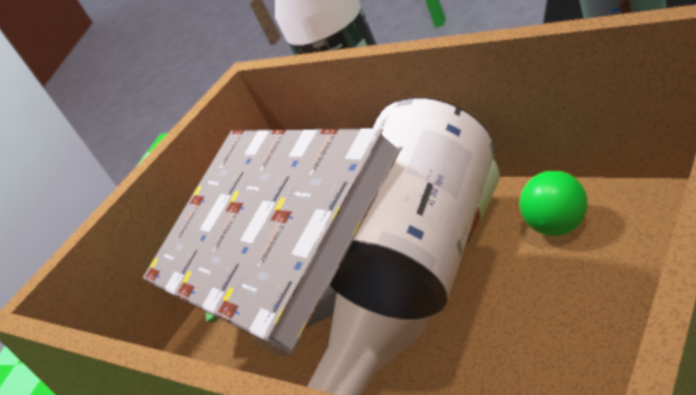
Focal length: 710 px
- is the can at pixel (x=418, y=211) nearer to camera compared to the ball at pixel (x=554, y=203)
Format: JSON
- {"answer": true}
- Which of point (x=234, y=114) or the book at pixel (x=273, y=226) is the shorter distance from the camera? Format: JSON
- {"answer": "book at pixel (x=273, y=226)"}
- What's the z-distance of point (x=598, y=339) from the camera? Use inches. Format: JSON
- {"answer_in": 16}
